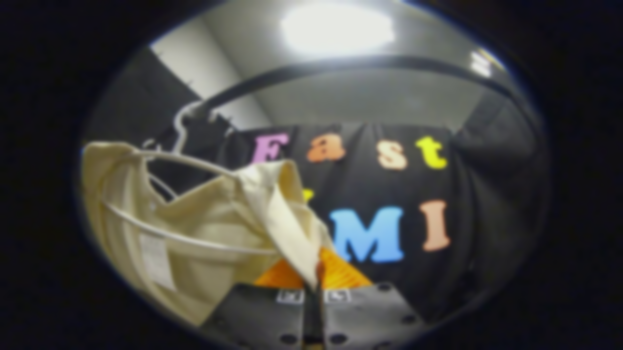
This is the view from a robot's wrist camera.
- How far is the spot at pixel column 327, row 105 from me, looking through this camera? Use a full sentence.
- The spot at pixel column 327, row 105 appears at a camera distance of 1.84 m.
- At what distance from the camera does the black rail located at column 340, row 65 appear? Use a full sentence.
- From the viewpoint of this photo, the black rail located at column 340, row 65 is 0.08 m away.
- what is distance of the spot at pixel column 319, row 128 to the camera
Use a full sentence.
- The spot at pixel column 319, row 128 sits 0.99 m from the camera.
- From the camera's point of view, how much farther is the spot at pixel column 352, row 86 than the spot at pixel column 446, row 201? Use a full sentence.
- The distance from the camera to the spot at pixel column 352, row 86 exceeds that to the spot at pixel column 446, row 201 by 0.92 m.
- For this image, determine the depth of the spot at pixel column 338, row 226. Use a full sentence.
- The estimated depth of the spot at pixel column 338, row 226 from the camera is 0.67 m.
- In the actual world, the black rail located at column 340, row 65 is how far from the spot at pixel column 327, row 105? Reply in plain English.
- Straight-line distance, the black rail located at column 340, row 65 to the spot at pixel column 327, row 105: 2.03 m.
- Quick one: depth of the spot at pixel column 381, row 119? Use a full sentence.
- The spot at pixel column 381, row 119 lies at roughly 1.91 m from the camera.
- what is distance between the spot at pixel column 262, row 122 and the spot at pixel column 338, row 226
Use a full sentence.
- Measured point to point, the spot at pixel column 262, row 122 and the spot at pixel column 338, row 226 are 2.03 m apart.
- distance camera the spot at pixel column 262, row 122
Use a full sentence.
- From the viewpoint of this photo, the spot at pixel column 262, row 122 is 2.07 m away.
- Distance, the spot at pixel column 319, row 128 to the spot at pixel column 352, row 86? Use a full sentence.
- The spot at pixel column 319, row 128 and the spot at pixel column 352, row 86 are 1.07 m apart.
